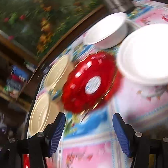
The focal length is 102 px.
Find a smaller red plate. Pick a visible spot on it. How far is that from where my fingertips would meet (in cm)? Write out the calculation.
Where the fingertips would meet: at (88, 116), depth: about 12.9 cm
Smaller red plate: at (92, 82), depth: about 24.3 cm
Forward = object depth - fingertip depth = 24.3 - 12.9 = 11.4 cm
Right of the fingertips: about 0.9 cm
Down from the fingertips: about -5.1 cm
Total distance = sqrt(forward^2 + right^2 + down^2) = sqrt(11.4^2 + 0.9^2 + (-5.1)^2) = 12.5 cm
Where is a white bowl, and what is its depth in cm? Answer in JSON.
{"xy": [105, 30], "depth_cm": 30.2}
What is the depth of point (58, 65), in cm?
39.9
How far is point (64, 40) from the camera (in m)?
1.167
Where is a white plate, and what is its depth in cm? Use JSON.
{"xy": [156, 53], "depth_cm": 15.1}
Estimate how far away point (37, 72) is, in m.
1.445
